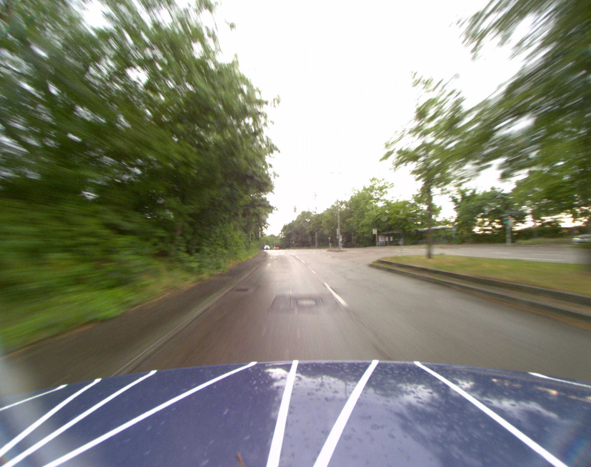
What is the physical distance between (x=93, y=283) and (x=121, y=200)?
3.98 meters

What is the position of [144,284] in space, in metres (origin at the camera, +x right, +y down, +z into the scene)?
(-4.26, 1.43, 6.61)

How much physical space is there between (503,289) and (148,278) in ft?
30.4

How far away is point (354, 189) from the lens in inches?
2211

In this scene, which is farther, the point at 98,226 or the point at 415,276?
the point at 415,276

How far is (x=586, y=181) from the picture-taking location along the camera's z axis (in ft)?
18.0

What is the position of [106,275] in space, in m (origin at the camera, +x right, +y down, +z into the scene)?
(-4.98, 1.11, 6.22)

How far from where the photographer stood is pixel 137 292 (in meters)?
5.70

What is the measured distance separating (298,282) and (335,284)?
1767mm

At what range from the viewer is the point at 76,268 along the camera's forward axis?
5.42 meters

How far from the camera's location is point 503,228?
3037 centimetres

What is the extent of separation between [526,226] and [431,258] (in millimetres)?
33838

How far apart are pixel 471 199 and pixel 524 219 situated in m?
6.54

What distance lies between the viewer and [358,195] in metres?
53.4

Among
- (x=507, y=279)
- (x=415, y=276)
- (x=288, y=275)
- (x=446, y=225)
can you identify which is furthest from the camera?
(x=446, y=225)

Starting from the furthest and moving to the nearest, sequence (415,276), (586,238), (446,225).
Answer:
(446,225), (415,276), (586,238)

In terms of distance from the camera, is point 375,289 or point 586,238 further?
point 375,289

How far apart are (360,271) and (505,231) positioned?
1129 inches

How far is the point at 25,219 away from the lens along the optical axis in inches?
193

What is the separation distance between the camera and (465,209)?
34255 millimetres

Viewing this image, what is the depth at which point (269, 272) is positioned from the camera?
44.0 feet

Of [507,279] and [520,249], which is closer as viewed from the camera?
[507,279]

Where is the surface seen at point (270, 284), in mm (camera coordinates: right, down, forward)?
(-1028, 2067, 9570)
